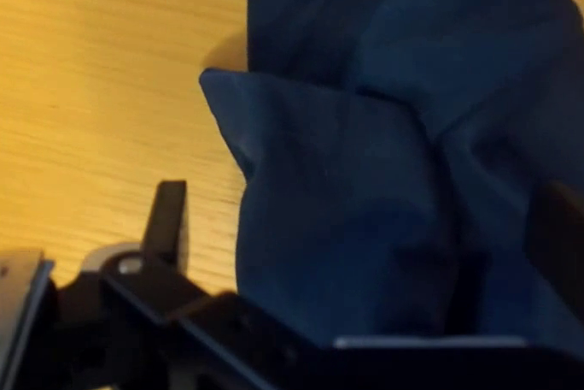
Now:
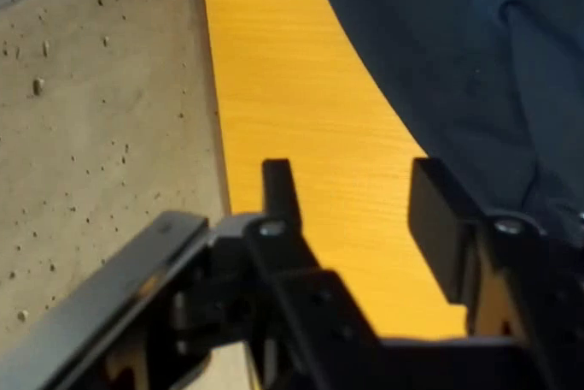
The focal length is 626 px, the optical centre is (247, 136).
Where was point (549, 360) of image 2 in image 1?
on the gripper
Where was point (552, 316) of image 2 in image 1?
on the gripper
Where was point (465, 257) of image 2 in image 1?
on the gripper
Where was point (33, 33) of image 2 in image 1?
out of view
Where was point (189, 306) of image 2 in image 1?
on the gripper
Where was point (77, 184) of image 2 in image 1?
out of view
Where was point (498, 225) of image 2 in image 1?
on the gripper
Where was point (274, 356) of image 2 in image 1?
on the gripper
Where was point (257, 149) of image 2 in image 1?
out of view
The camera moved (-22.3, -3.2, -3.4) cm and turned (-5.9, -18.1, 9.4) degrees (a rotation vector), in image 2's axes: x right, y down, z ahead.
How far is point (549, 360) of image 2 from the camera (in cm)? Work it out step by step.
Match in image 1: it moves with the camera, so can't triangulate
Estimated depth ≈ 8.3 cm
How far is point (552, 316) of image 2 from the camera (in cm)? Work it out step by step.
Match in image 1: it moves with the camera, so can't triangulate
Estimated depth ≈ 9.3 cm
